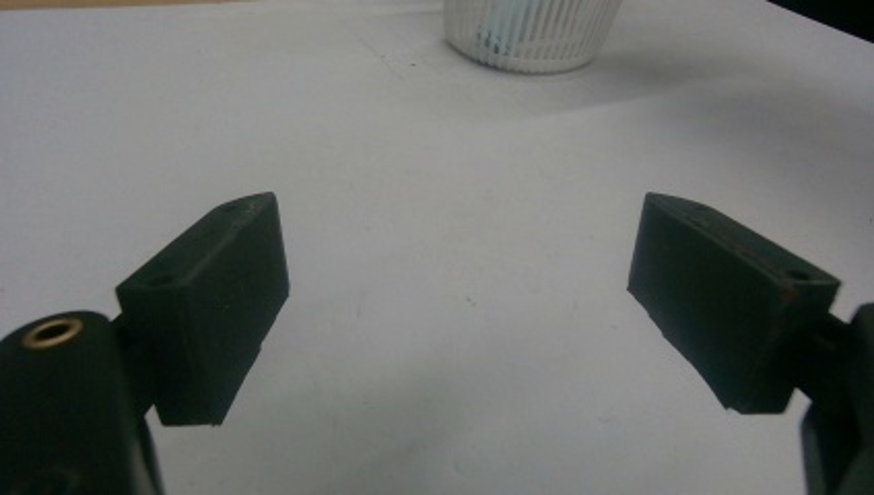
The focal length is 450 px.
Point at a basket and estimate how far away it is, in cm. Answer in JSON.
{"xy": [530, 40], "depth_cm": 29.8}
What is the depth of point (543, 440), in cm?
14.0
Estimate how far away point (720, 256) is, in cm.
7.8
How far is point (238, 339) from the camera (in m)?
0.079
